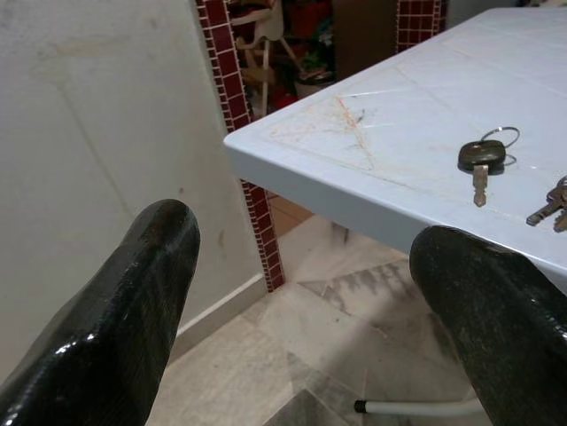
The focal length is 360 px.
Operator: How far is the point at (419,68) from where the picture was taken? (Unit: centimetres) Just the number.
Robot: 53.6
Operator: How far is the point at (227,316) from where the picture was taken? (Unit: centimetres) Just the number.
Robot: 106.4
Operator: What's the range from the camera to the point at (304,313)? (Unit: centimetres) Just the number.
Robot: 106.3
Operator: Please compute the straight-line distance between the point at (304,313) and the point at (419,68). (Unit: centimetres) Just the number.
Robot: 75.1
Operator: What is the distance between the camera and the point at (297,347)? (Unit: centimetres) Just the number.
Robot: 97.5
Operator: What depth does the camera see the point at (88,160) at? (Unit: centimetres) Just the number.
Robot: 70.6
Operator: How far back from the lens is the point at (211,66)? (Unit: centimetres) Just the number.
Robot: 78.3
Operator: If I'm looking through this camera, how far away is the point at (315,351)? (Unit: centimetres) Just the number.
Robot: 95.7
